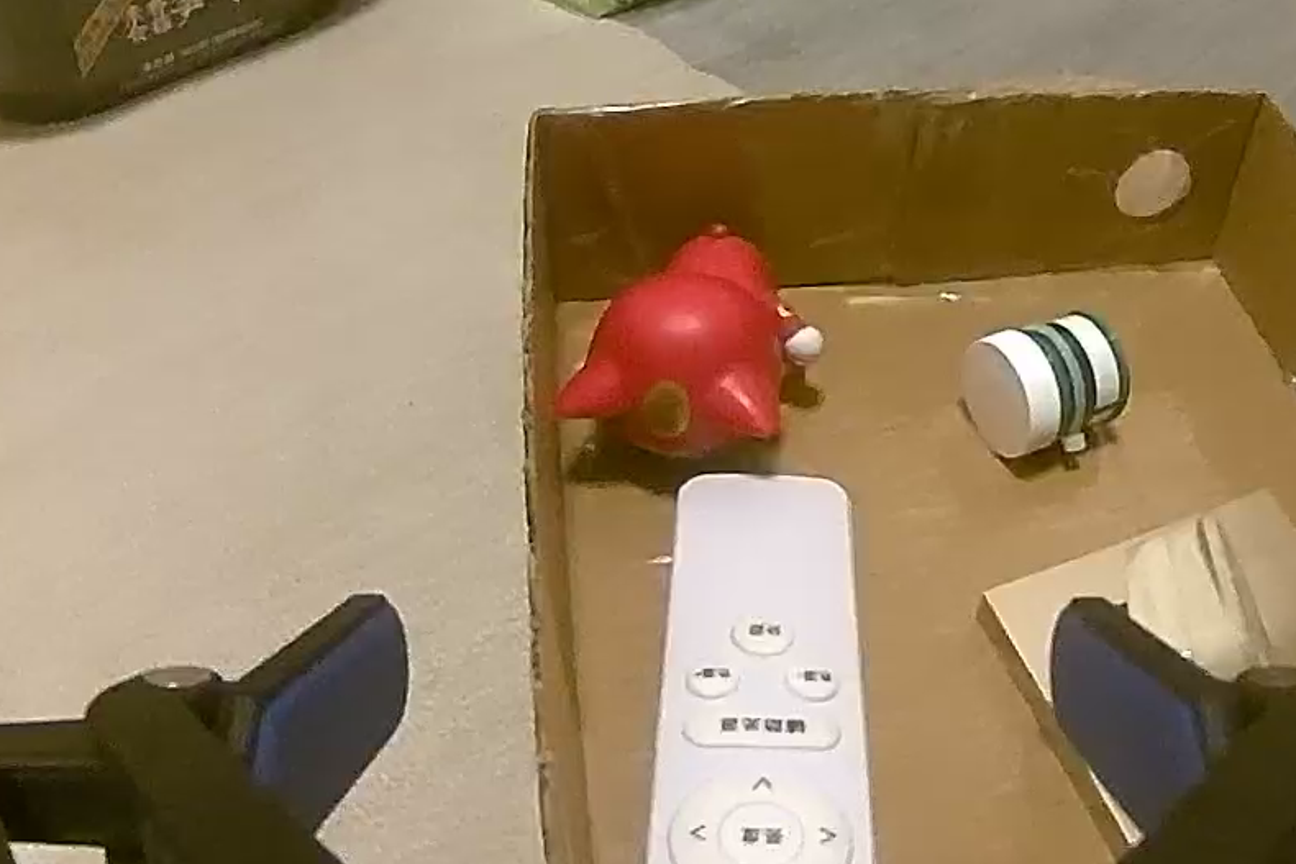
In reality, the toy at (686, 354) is 4.5 centimeters wide.
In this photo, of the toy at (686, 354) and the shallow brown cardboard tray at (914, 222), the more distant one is the shallow brown cardboard tray.
